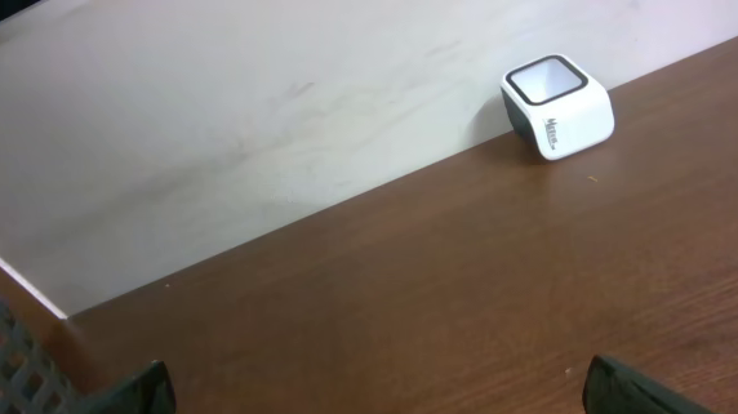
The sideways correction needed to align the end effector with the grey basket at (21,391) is 27 cm left.
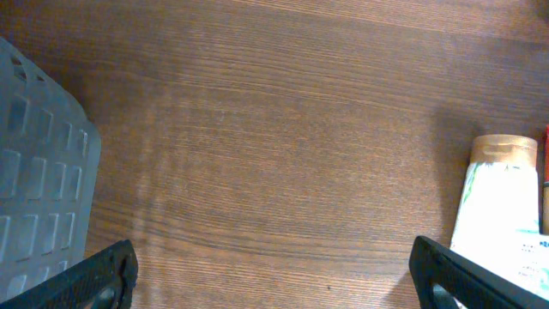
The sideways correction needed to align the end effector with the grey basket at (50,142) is 16 cm left.
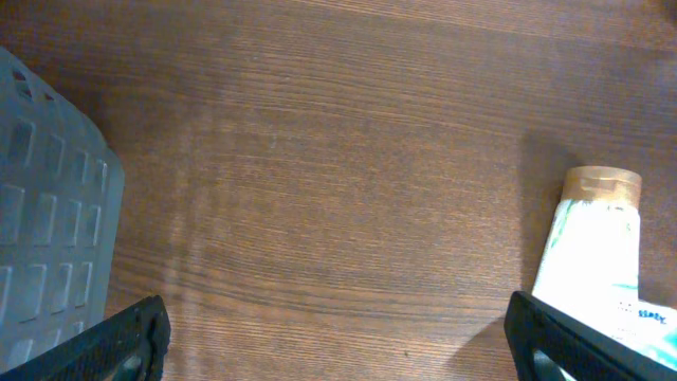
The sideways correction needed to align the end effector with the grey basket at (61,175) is 16 cm left.
